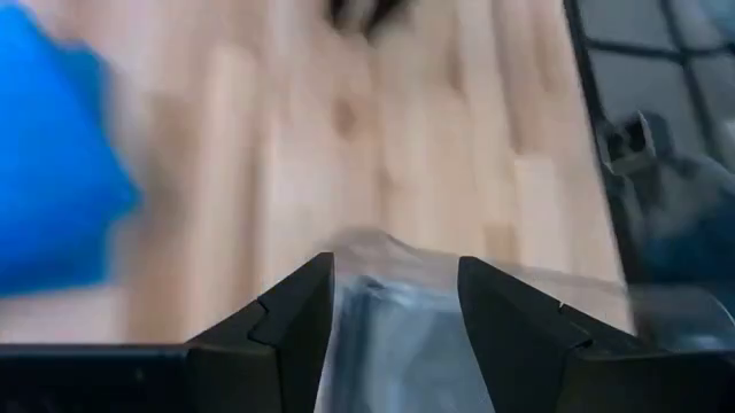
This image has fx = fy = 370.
Estimate the true distance between the point at [316, 218] and the point at [260, 241]. Answer in meters. Round it. Answer in a sentence.
=> The real-world distance between the point at [316, 218] and the point at [260, 241] is approximately 0.05 m.
Tell me how far into the scene the point at [316, 218] sits, measured from the camera. Answer in meters. Round it. Answer in a sentence.
=> The image puts the point at [316, 218] at a depth of 0.29 m.
Relative to the camera, is the point at [562, 96] nearer than the point at [260, 241]? Answer yes or no.
=> no
